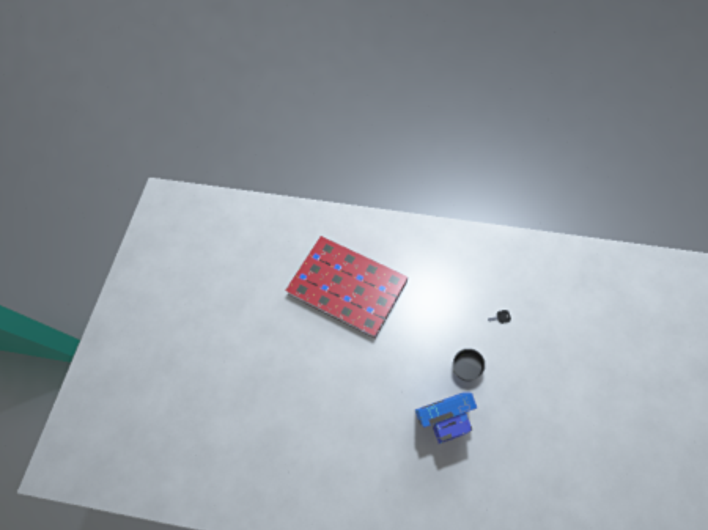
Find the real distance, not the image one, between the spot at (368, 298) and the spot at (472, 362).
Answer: 9 in.
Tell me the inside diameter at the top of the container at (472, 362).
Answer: 2 in.
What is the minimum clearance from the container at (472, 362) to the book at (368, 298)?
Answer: 6 in.
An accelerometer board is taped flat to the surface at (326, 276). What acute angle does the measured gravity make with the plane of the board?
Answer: 90 degrees.
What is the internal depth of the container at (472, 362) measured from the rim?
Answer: 1 in.
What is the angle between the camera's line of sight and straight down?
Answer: 26 degrees.
